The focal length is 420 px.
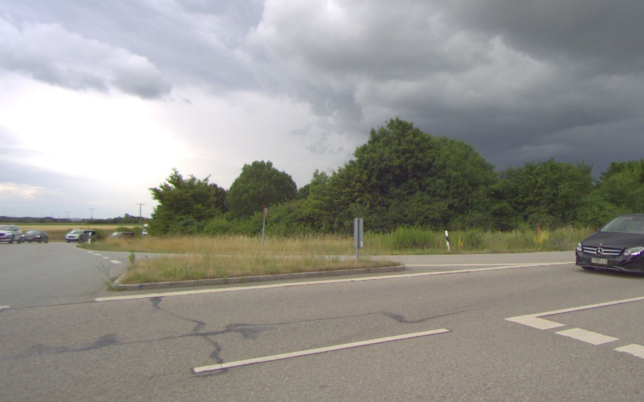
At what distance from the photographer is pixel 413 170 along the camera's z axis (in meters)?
31.9

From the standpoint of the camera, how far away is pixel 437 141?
38.3 metres

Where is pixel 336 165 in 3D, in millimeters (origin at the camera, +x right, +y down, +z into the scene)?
(1207, -2690, 32825)

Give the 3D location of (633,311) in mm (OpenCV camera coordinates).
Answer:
(4723, 1617, 5973)

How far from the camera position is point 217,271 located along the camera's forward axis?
8982mm

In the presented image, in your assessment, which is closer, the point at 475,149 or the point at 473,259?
the point at 473,259

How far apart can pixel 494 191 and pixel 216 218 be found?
23.7 m

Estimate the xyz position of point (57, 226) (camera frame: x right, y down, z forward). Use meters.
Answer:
(-49.65, 4.75, 83.29)

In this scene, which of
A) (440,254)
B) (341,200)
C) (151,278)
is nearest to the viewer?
(151,278)

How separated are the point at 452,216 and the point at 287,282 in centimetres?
2235

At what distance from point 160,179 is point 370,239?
2597cm

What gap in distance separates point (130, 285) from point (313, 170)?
27.0 meters

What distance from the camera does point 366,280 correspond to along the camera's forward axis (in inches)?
340

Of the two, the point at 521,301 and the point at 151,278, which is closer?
the point at 521,301

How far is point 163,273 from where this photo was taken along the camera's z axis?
8.66 m

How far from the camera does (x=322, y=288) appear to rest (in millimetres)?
7854

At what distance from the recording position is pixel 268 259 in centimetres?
1024

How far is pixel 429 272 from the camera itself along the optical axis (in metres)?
9.71

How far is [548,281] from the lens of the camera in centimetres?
849

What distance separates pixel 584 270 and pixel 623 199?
79.2ft

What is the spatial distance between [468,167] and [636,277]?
22.4 meters

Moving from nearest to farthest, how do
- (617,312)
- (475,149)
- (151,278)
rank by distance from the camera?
(617,312) < (151,278) < (475,149)

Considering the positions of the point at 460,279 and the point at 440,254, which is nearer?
the point at 460,279
